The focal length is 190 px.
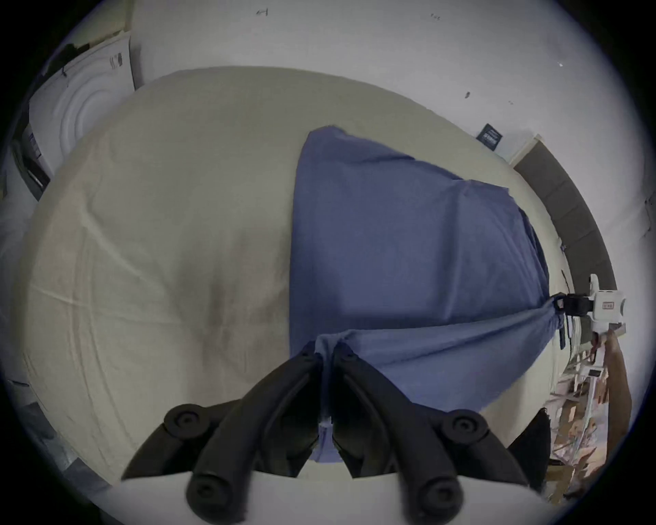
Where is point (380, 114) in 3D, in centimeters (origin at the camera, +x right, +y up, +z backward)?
(12.3, 35.1, -35.9)

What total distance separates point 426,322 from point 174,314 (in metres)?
0.220

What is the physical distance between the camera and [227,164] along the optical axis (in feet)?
0.602

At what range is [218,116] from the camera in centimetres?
22.5

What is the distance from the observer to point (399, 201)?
21.4cm

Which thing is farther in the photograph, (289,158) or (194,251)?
(289,158)

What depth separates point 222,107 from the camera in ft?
0.791

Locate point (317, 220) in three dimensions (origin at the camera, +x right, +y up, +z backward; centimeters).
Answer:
(-1.0, 4.0, -17.9)

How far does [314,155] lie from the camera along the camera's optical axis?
0.712ft

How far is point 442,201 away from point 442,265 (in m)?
0.106

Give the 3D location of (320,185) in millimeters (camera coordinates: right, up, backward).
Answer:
(-8, 83, -198)

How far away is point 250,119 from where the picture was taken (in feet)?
0.763

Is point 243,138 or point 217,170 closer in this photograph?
point 217,170

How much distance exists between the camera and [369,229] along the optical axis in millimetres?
188

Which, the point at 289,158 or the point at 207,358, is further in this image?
the point at 289,158

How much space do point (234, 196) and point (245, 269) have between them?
7.9 cm

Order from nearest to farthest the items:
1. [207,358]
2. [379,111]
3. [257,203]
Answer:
[207,358]
[257,203]
[379,111]

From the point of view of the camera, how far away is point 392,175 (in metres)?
0.232

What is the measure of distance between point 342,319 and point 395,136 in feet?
1.166

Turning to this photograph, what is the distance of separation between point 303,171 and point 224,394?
0.742 ft

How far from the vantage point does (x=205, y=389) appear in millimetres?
103

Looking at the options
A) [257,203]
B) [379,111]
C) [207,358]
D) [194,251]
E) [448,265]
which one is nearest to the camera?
[207,358]

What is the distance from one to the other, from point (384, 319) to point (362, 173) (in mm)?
171
